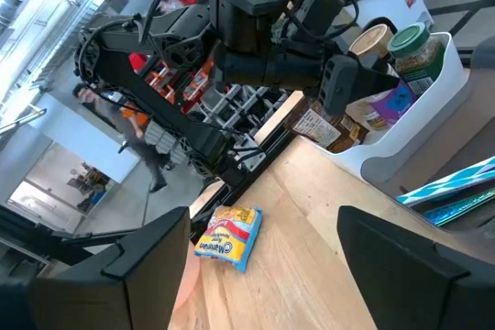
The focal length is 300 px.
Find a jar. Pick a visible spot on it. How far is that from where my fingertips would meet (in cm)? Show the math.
Where the fingertips would meet: pixel (262, 217), depth ~ 10.9 cm
Jar: pixel (414, 47), depth ~ 33.9 cm
Forward = object depth - fingertip depth = 33.9 - 10.9 = 23.0 cm
Right of the fingertips ~ 19.9 cm
Down from the fingertips ~ -15.8 cm
Distance = sqrt(forward**2 + right**2 + down**2) = sqrt(23.0**2 + 19.9**2 + (-15.8)**2) = 34.3 cm
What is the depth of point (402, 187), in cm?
33.0
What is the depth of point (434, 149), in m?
0.359
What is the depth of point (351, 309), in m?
0.318
